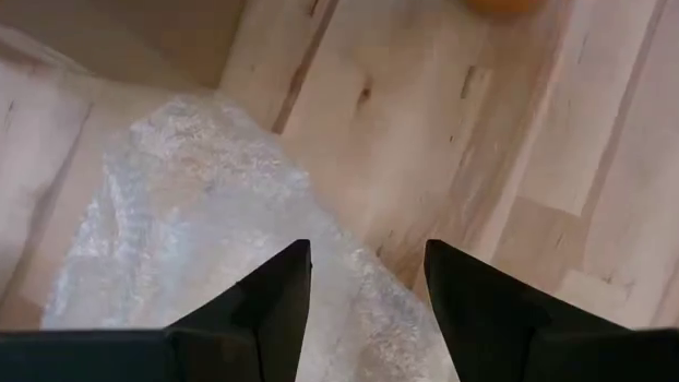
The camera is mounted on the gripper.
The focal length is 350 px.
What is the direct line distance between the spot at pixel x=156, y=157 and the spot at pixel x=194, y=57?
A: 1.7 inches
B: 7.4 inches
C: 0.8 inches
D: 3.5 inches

D

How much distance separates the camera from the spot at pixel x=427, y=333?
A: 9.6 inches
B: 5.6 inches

A

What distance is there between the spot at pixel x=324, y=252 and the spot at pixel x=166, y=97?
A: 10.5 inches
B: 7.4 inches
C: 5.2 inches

B

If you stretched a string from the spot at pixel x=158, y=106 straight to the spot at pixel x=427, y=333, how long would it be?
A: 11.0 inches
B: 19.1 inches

A

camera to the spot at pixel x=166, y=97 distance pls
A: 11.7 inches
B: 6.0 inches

A

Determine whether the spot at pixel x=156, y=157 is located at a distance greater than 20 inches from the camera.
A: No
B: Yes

A

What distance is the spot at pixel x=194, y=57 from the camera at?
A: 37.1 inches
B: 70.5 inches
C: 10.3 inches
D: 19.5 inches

C

